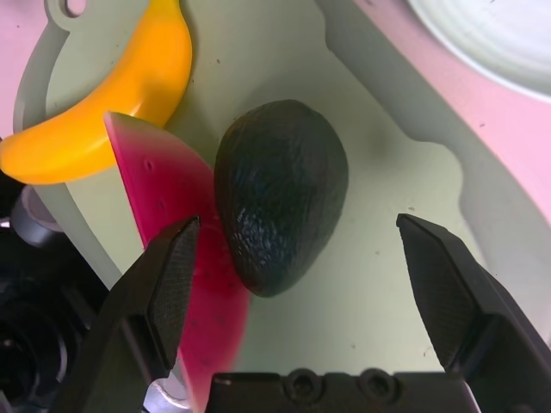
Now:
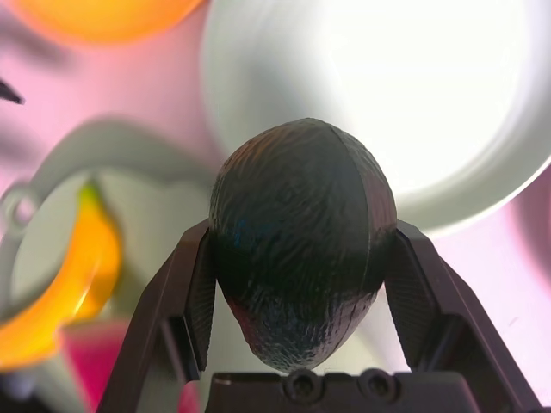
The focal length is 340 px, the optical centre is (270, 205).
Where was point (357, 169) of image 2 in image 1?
moved
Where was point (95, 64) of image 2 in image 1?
out of view
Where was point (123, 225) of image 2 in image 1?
[199, 39]
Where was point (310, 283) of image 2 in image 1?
moved
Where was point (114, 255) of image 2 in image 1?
[182, 67]
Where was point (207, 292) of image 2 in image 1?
on the gripper
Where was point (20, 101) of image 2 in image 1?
out of view
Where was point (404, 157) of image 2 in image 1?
out of view
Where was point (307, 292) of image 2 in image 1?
moved
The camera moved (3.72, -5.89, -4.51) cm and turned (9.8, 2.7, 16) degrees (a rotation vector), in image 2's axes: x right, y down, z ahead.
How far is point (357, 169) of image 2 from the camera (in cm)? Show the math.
Match in image 1: it moved, so can't triangulate
Depth by eye ≈ 9.9 cm
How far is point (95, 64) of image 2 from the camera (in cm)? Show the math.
Match in image 1: out of view, so can't triangulate
Depth by eye ≈ 24.6 cm
